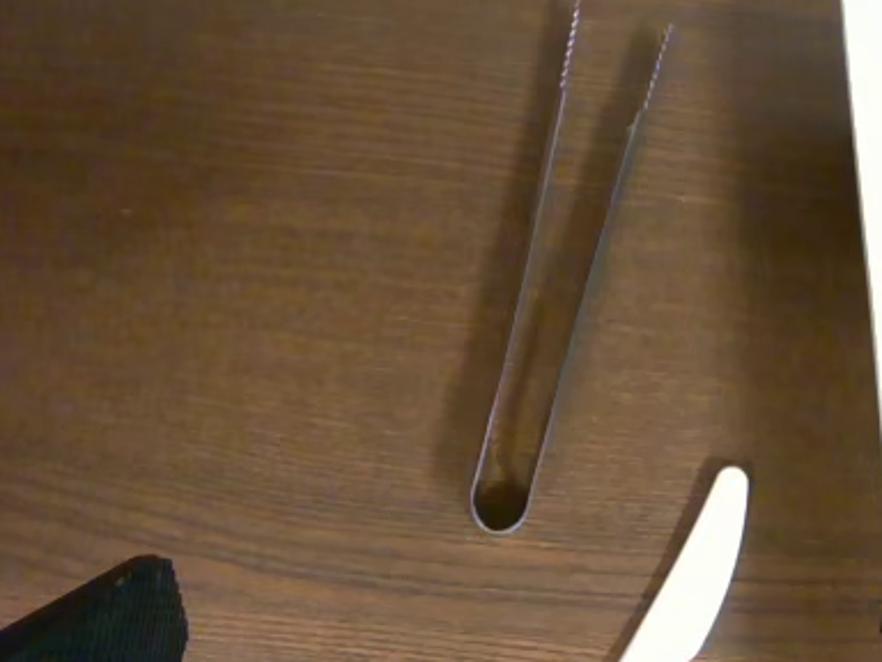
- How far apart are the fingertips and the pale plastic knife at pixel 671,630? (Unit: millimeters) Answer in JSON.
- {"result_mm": 198}
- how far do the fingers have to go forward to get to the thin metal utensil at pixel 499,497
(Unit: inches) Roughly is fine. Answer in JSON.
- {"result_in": 6}
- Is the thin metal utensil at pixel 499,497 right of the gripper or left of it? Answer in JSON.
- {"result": "left"}
